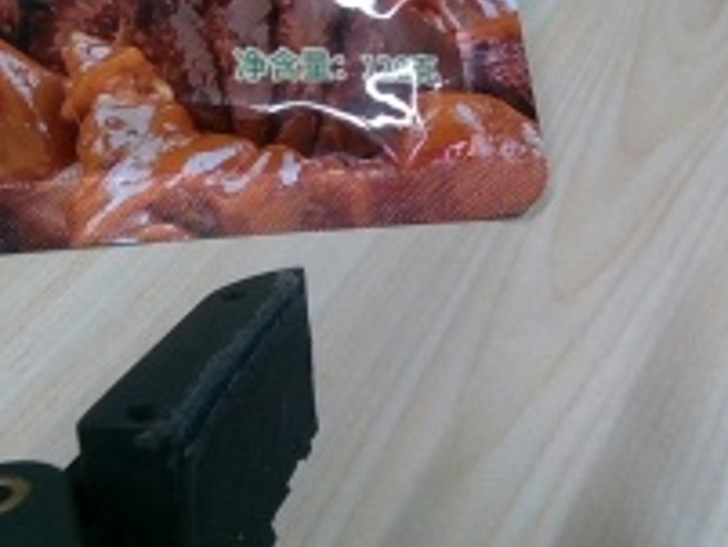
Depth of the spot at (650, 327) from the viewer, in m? 0.149 m or so.
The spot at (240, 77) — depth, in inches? Roughly 6.6 in from the viewpoint.
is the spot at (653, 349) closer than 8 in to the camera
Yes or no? Yes
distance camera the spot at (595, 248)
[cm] Close to 16.0 cm.
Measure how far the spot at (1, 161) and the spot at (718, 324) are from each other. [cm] Looks like 14.3 cm.
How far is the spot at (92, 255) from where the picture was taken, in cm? Its depth is about 16.2 cm.
